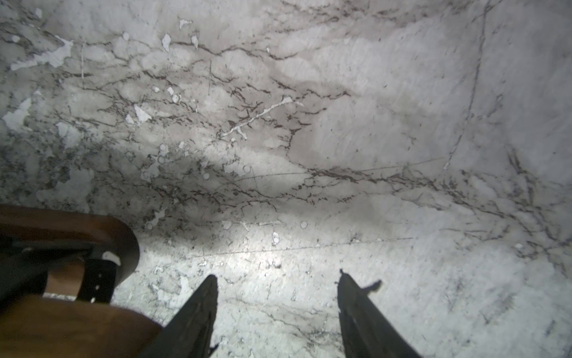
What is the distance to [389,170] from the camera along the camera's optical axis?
133 mm

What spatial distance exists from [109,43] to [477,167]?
25.4 cm

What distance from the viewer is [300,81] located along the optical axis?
129 mm

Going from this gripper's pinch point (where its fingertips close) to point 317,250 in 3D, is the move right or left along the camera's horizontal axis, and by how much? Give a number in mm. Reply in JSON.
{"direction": "right", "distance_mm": 27}

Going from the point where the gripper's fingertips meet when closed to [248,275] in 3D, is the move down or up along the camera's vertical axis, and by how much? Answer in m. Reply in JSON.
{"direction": "down", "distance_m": 0.020}

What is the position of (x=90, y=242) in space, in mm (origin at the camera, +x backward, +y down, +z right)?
(-119, 39, -112)

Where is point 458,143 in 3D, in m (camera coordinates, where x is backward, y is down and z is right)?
(-0.129, -0.018, 0.116)

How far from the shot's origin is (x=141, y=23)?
129mm

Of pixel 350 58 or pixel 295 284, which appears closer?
pixel 350 58

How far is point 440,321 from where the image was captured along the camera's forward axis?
0.145m

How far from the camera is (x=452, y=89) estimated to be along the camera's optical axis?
125mm

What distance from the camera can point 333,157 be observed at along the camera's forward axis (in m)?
0.134

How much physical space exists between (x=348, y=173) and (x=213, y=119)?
0.097 meters

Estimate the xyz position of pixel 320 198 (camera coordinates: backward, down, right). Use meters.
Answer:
(-0.138, 0.016, 0.029)

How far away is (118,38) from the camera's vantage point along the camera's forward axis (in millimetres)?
131

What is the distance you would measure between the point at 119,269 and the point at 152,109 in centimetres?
9.9

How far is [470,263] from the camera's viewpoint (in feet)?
0.453

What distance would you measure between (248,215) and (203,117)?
0.228 ft

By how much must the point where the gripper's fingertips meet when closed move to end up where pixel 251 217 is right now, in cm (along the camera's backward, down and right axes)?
(-4.7, -2.1, -2.0)

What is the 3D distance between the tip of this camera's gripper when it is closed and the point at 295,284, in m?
0.058

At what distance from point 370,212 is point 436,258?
0.056 metres

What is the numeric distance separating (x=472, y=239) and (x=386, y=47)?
0.132 metres

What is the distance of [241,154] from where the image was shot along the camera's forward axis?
0.137 m
